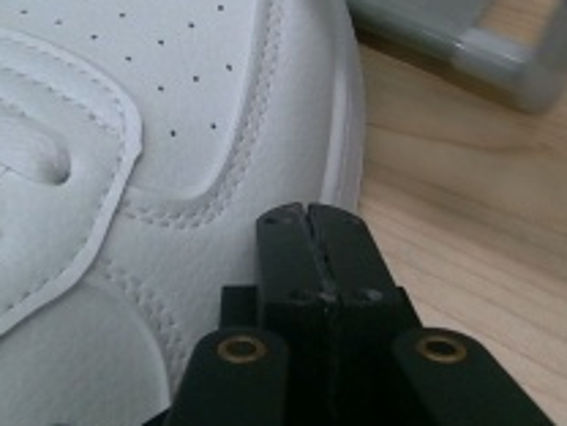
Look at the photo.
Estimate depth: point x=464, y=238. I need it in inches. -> about 5.8 inches
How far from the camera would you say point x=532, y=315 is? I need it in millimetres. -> about 139 millimetres
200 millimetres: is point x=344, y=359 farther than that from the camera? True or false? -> false
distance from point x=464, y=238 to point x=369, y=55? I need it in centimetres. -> about 5.9 centimetres
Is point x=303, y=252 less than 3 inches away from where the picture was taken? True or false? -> false
